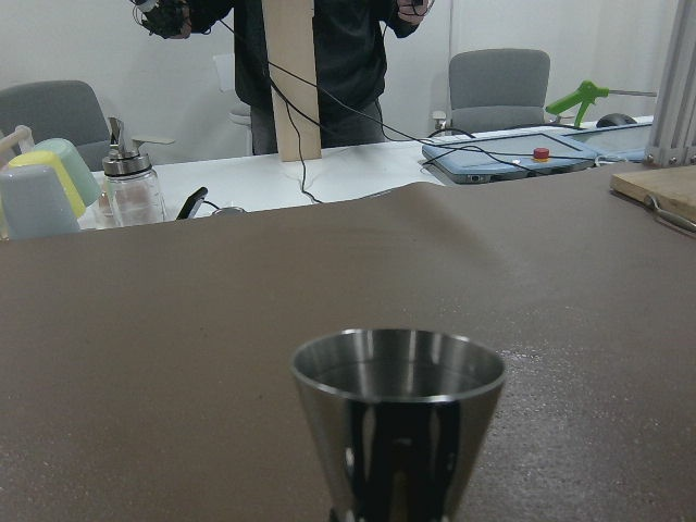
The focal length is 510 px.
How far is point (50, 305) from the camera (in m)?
0.404
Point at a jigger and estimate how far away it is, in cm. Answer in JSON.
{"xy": [411, 440], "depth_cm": 15.5}
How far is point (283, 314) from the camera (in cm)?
37.6
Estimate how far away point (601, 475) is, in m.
0.236
